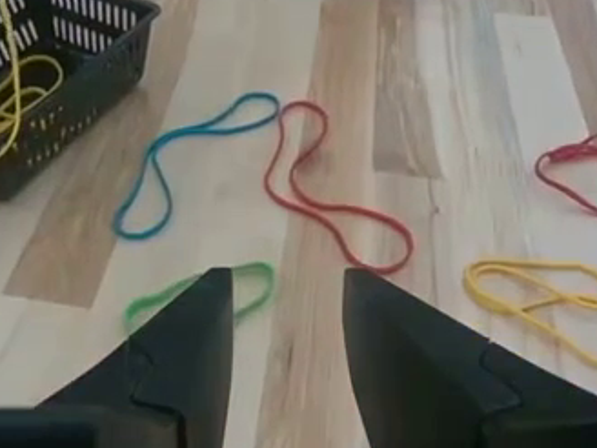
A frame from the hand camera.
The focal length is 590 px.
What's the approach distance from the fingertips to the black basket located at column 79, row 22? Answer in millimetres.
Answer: about 315 millimetres
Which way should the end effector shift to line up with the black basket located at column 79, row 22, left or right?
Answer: left
